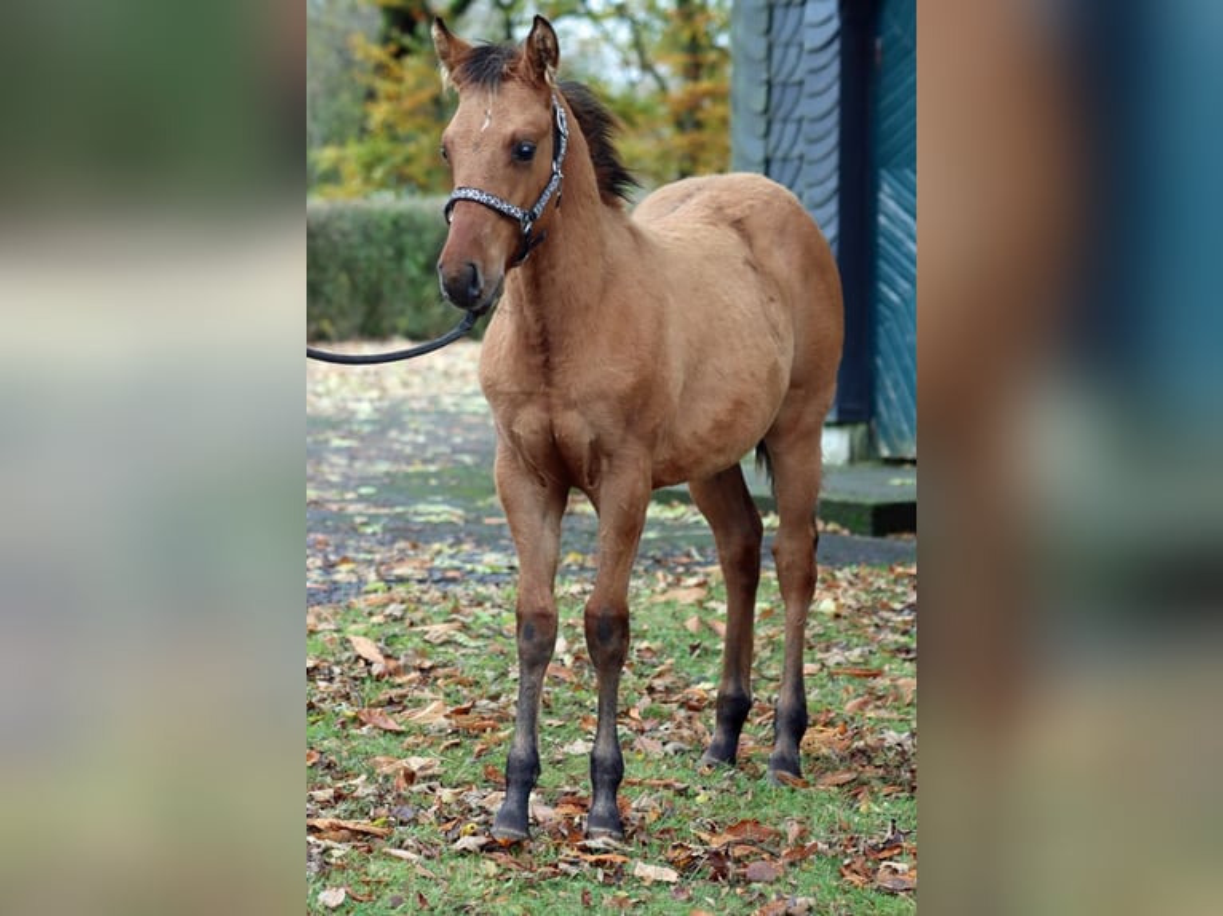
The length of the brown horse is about 143 centimeters.
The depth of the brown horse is 424 centimeters.
